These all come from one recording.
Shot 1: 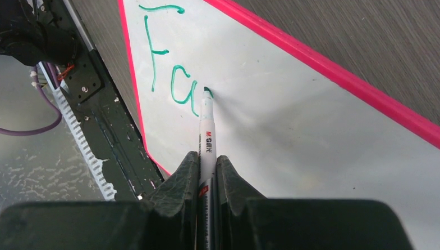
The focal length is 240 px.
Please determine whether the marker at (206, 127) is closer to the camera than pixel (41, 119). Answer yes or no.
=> Yes.
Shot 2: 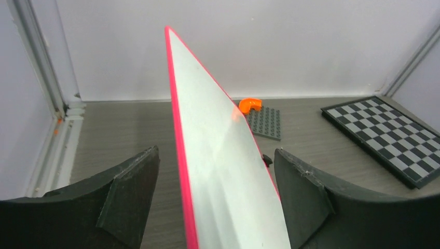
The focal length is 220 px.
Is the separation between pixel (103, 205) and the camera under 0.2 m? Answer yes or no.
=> Yes.
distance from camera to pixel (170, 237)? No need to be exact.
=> 0.36 m.
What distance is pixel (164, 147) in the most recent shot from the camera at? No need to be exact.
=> 0.50 m.
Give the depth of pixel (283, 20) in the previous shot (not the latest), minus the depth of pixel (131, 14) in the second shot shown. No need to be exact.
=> -0.15 m.
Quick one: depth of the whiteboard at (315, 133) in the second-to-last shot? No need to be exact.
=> 0.14 m.
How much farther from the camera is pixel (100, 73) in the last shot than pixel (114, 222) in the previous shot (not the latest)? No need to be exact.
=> 0.52 m.
